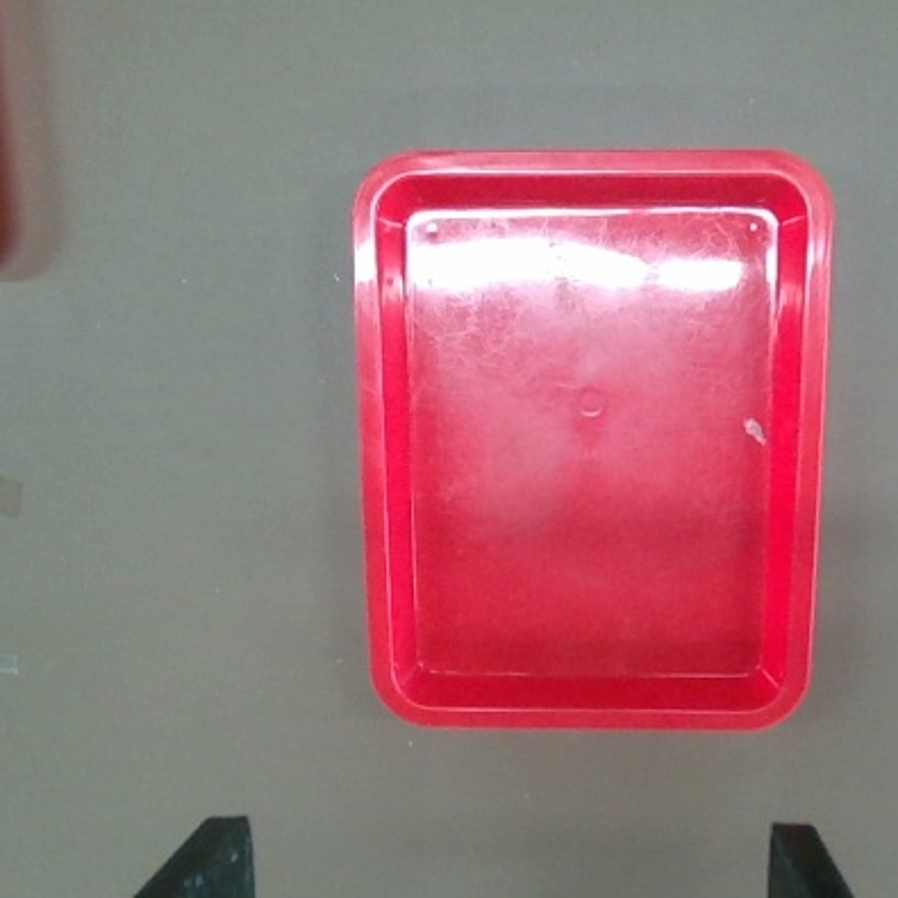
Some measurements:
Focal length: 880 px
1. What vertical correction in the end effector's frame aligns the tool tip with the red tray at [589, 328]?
up: 5.2in
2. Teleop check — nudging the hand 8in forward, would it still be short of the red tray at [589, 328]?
yes
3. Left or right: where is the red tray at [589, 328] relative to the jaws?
right
